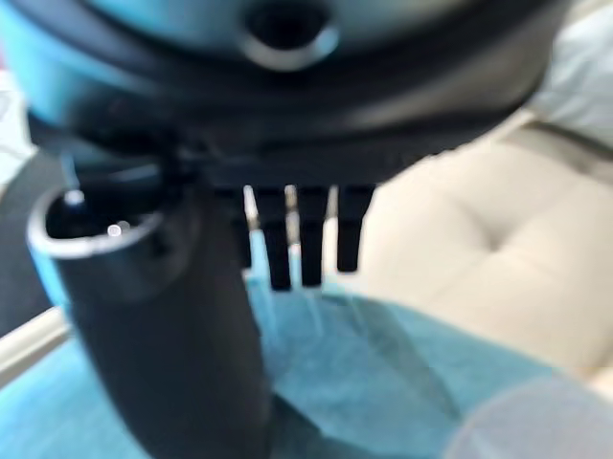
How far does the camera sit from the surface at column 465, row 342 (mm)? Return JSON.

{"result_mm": 161}

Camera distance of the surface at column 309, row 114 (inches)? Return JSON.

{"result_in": 1.8}

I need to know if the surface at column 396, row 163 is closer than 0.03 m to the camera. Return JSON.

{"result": false}

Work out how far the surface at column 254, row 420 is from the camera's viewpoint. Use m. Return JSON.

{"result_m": 0.078}

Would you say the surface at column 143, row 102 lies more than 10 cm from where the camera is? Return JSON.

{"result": false}

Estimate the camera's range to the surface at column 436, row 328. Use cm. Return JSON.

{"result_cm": 17.4}

